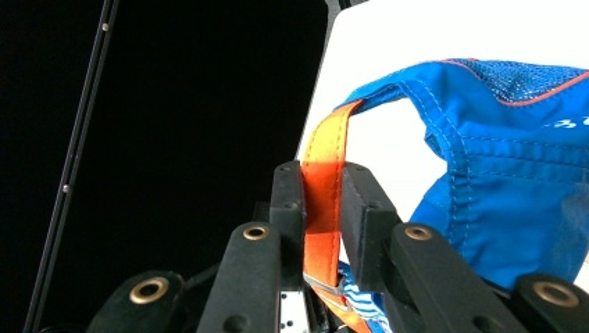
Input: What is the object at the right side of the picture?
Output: A blue fabric item with mesh and coloured trim
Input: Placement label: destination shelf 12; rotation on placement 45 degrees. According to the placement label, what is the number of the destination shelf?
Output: Shelf 12
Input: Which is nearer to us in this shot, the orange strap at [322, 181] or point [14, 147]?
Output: The orange strap at [322, 181]
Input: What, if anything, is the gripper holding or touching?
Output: An orange strap
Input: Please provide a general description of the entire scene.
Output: A dark gripper with brass-coloured fittings is positioned at the bottom of the view, with a strap between its jaws. A fabric item lies against a white surface on the right. The left side is mostly black, crossed by a thin dark rail or strip.
